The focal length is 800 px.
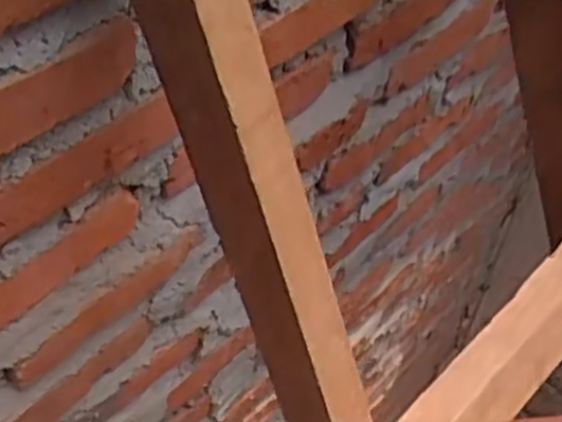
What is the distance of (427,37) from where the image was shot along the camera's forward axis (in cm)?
82.2

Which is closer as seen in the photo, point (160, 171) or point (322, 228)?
point (160, 171)

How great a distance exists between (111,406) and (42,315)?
19.4 cm

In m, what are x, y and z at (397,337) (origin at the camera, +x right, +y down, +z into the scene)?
(0.202, 0.225, 1.433)

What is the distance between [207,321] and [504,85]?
1.876ft

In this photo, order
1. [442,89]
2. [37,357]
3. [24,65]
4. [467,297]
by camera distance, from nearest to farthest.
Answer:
1. [24,65]
2. [37,357]
3. [442,89]
4. [467,297]

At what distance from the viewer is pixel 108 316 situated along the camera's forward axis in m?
0.624

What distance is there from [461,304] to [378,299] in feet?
1.678

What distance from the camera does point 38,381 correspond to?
1.973ft

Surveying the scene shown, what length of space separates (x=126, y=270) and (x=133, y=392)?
0.176 m

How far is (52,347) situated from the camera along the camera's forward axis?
1.924 ft

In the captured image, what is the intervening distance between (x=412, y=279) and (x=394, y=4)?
617 millimetres

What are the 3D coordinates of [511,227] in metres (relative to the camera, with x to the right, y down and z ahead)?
(0.430, 0.034, 1.577)

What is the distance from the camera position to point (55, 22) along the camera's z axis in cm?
42.8

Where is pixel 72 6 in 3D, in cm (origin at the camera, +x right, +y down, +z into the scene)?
(-11.2, -10.9, 42.7)

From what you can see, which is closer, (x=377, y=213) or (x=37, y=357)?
(x=37, y=357)

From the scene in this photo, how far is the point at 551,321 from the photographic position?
2.105 ft

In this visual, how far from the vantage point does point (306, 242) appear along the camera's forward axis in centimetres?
47.5

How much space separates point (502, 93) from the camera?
3.735 ft

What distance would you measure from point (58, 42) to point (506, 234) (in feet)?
4.221

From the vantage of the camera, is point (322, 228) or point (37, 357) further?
point (322, 228)

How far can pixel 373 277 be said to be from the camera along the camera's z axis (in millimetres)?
1101

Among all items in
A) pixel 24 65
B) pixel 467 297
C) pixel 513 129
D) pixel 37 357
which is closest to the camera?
pixel 24 65
